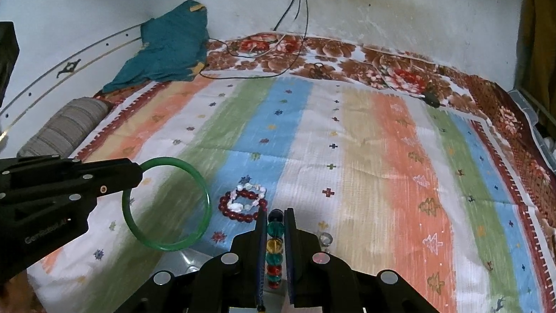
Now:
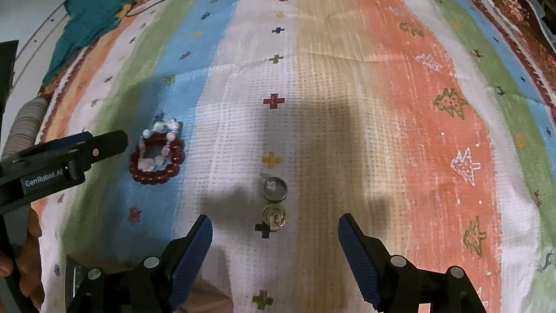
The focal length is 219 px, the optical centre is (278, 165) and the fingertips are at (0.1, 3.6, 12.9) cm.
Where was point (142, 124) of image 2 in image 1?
[228, 177]
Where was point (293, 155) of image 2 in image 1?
[335, 225]
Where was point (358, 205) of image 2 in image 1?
[367, 256]
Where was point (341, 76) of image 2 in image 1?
[367, 185]
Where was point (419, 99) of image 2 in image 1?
[410, 204]
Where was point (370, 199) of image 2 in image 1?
[374, 254]
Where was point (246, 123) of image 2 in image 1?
[310, 201]
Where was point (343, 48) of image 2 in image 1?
[370, 167]
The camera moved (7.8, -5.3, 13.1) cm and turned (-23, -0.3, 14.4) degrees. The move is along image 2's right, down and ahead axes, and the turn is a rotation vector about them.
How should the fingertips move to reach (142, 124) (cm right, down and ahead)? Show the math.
Same point in image 1: (228, 177)
Lens distortion: too large to triangulate
Depth ≈ 23.5 cm
Right of the camera ≈ -17.4 cm
Down from the camera ≈ -5.2 cm
Offset = (right, down, depth) - fingertips = (-17.4, -5.2, 23.5) - (0.1, 3.6, 12.9) = (-17.5, -8.8, 10.6) cm
Is that point where the fingertips would close? no
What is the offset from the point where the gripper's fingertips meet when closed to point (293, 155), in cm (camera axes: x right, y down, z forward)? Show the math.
Same point in image 1: (335, 225)
Lens distortion: too large to triangulate
Depth ≈ 18.3 cm
Right of the camera = (x - centre x) × depth / focal length = (293 - 278) × 18.3 / 219 = 1.3 cm
Down from the camera = (y - centre y) × depth / focal length = (155 - 165) × 18.3 / 219 = -0.8 cm
Offset = (right, down, depth) - fingertips = (1.3, -0.8, 18.3) - (0.1, 3.6, 12.9) = (1.2, -4.4, 5.4) cm
Is that point where the fingertips would close? no
